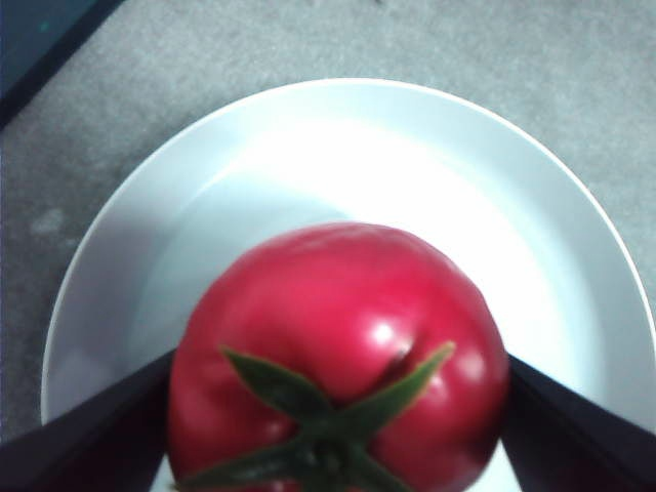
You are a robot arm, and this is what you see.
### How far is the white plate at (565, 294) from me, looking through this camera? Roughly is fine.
167 millimeters

